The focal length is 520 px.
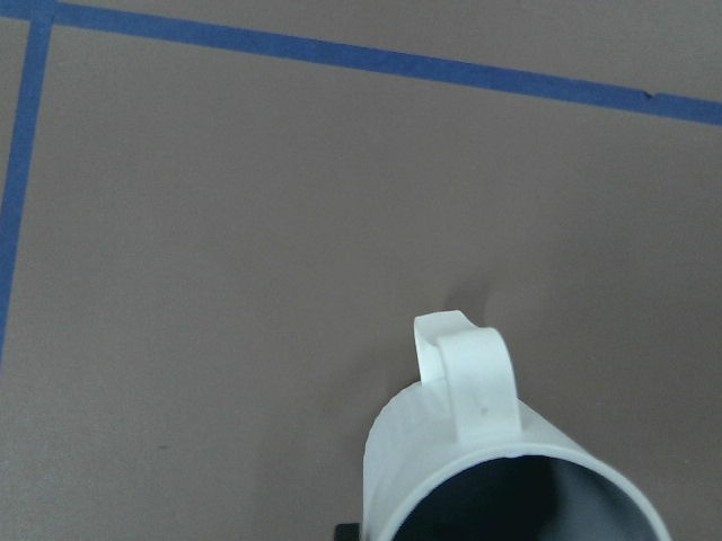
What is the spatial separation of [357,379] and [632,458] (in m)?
0.124

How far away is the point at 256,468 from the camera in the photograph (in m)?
0.231

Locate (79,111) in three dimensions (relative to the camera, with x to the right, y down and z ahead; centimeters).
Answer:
(-12.4, -7.1, 23.0)

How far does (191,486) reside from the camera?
0.761 ft

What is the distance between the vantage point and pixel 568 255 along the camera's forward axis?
22.6 cm

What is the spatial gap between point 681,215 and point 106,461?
0.896 feet

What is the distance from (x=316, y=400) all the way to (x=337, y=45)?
155 mm

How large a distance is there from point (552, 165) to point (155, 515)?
23.2 cm

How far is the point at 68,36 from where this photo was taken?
0.752ft

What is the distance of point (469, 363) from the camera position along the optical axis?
0.518 feet

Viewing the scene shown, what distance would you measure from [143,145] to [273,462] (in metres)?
0.150

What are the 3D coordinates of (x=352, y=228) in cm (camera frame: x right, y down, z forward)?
(-0.4, -2.0, 22.8)

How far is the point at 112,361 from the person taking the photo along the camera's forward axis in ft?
0.760

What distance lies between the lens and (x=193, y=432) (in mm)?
232

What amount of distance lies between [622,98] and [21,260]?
0.889ft

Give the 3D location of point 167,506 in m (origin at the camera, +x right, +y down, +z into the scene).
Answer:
(-0.086, 0.104, 0.233)

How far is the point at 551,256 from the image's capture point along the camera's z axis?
22.6 centimetres

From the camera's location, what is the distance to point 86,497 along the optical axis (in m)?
0.233
